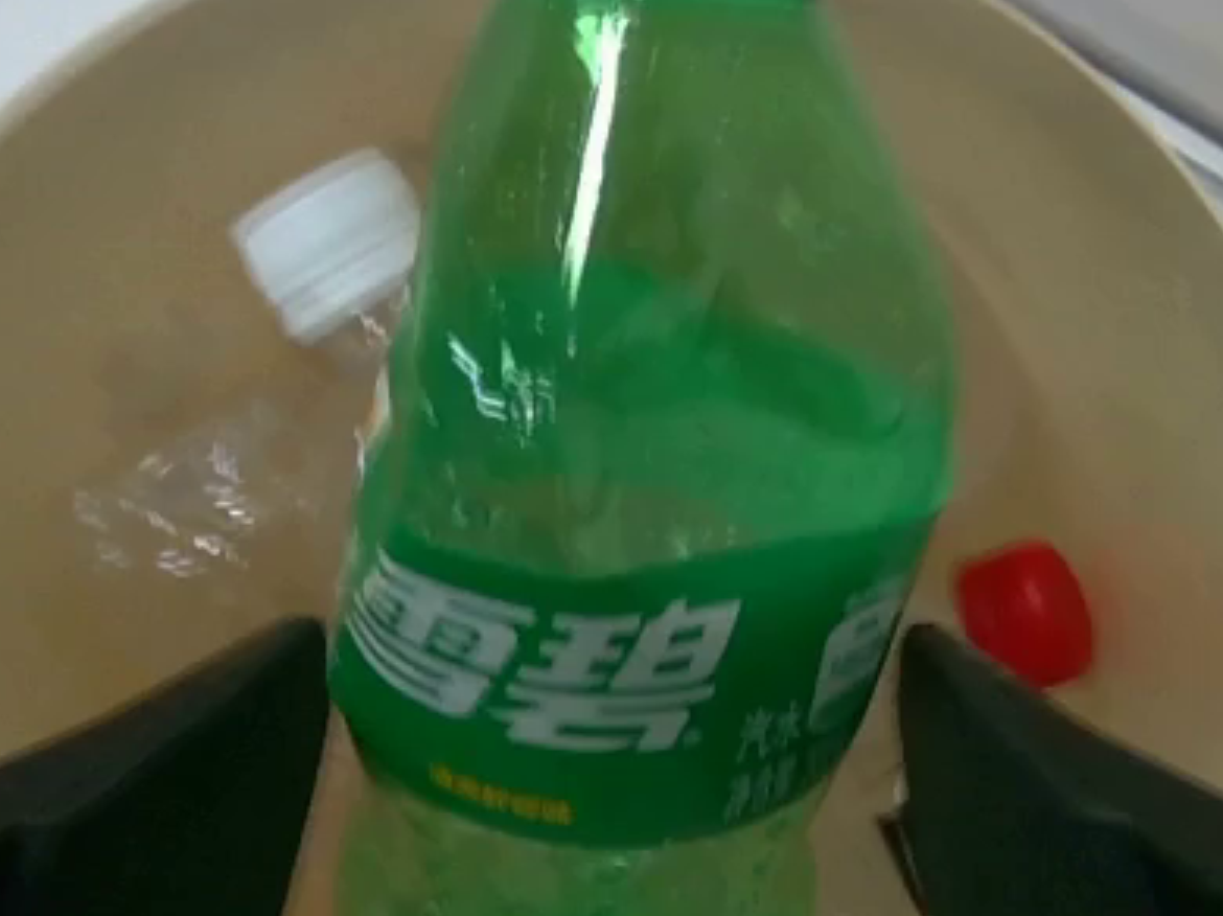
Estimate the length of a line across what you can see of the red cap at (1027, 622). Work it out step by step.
True size: about 3.0 cm
Endpoints: (1000, 550), (1052, 685)
Size in pixels = sqrt((1052 - 1000)^2 + (685 - 550)^2) = 145 px
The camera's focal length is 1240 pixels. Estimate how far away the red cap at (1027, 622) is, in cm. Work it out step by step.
Distance = focal length * true size / size in pixels = 1240 * 3.0 / 145 = 25.7 cm
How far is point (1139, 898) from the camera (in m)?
0.074
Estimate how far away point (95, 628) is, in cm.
25.6
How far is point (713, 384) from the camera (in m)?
0.120
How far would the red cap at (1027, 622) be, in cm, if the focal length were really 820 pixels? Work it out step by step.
Distance = focal length * true size / size in pixels = 820 * 3.0 / 145 = 17.0 cm
